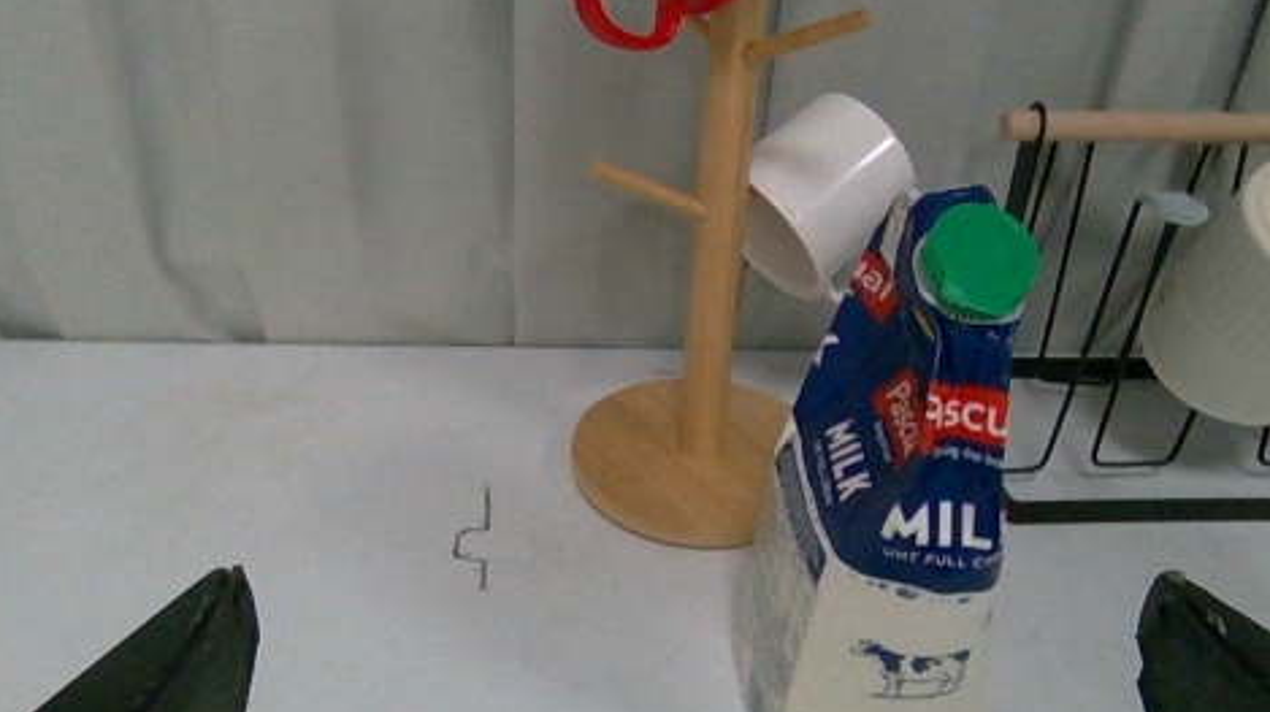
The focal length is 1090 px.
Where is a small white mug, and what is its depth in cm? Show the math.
Position in the image: (829, 174)
Edges: (763, 274), (870, 108)
Size in pixels = √((870 − 763)² + (274 − 108)²) = 197 px
Actual size ≈ 8.7 cm
Distance = focal length × actual size ÷ size in pixels = 1090 × 8.7 ÷ 197 = 48.1 cm
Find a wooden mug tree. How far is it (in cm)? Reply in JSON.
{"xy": [672, 456], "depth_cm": 51.6}
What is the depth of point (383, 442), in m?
0.552
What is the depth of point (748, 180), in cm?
45.5
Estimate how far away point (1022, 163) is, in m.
0.478
